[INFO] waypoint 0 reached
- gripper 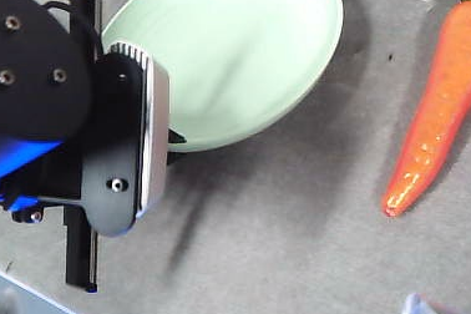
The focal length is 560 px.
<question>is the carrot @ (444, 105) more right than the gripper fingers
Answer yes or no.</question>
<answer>Yes</answer>
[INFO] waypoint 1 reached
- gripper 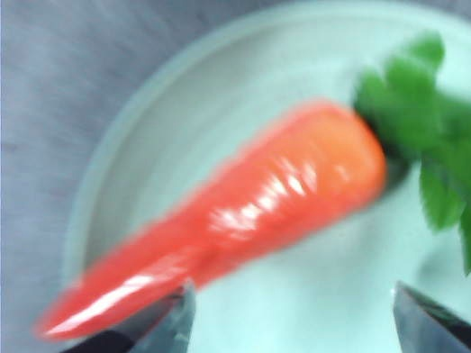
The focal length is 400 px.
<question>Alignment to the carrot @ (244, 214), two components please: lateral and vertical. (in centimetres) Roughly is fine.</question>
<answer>The lateral and vertical move bringing the gripper in line with the carrot @ (244, 214) is 2 cm to the left and 2 cm up.</answer>
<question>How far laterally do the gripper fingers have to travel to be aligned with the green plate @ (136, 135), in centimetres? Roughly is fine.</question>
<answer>Compared with the fingertips, the green plate @ (136, 135) sits off to the side by 7 cm to the left.</answer>
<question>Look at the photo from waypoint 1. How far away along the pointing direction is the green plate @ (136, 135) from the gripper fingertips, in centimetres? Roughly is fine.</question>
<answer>The along-axis distance from the fingertips to the green plate @ (136, 135) works out to 8 cm.</answer>
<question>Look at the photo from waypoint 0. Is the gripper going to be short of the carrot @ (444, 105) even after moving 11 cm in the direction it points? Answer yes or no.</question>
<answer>Yes</answer>
